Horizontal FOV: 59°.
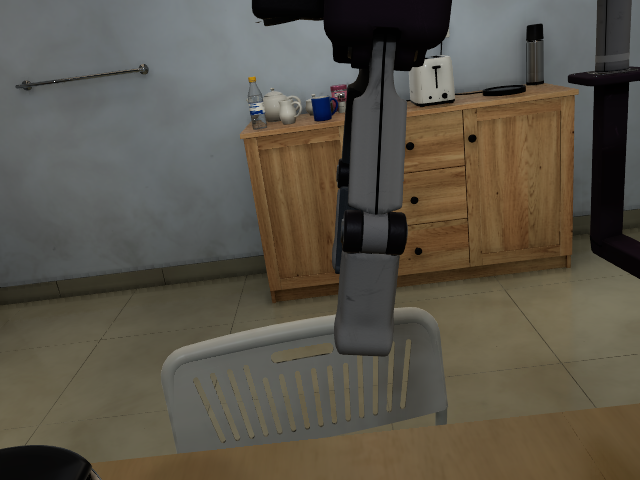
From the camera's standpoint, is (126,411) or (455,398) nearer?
(455,398)

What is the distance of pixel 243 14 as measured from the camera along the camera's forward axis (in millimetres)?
2621

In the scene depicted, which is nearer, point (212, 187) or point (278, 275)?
point (278, 275)

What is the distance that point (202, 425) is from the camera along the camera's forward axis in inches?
29.26

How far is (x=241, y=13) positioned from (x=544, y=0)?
4.558 ft

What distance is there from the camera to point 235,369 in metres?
0.75

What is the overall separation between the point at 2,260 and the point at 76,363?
40.57 inches

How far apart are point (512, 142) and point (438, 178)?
340 mm

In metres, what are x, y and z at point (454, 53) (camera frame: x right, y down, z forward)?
(0.633, -0.878, 2.677)

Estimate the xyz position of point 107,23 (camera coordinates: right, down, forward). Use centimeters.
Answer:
(-98.4, -100.3, 263.4)

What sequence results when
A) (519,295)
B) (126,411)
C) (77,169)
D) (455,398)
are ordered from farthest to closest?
(77,169) → (519,295) → (126,411) → (455,398)

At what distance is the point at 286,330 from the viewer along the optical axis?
750 millimetres

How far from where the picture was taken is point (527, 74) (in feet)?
8.58

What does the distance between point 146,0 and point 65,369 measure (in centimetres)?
166.6

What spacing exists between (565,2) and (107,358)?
2.56 metres

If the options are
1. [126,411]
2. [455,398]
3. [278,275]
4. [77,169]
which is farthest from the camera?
[77,169]

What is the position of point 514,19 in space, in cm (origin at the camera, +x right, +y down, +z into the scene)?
(89.9, -101.9, 262.8)

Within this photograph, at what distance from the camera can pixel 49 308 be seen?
296.3 centimetres

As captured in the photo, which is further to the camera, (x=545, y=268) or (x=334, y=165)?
(x=545, y=268)

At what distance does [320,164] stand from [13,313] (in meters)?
1.83

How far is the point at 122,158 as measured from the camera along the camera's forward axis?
9.322ft

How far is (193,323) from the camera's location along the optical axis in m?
2.57

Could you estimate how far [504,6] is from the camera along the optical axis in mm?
2609
